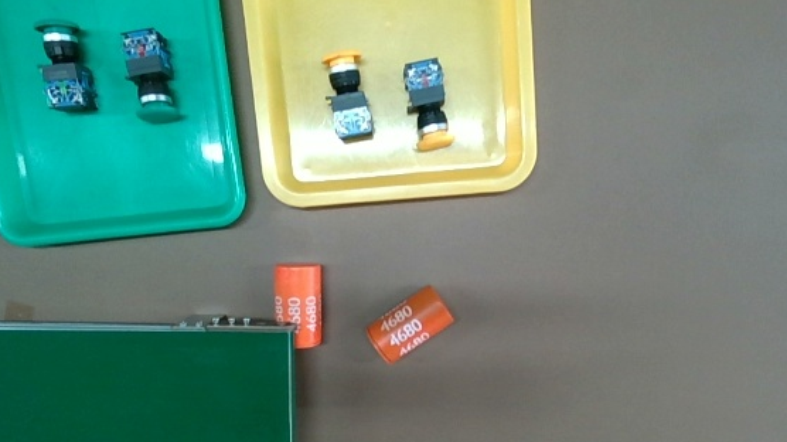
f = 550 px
The width across the orange cylinder located at (421, 315) works out to 4 cm.
Taking its longest dimension, the orange cylinder located at (421, 315) measures about 8 cm.
The range from the camera to the green tray located at (106, 173) is 55 cm.
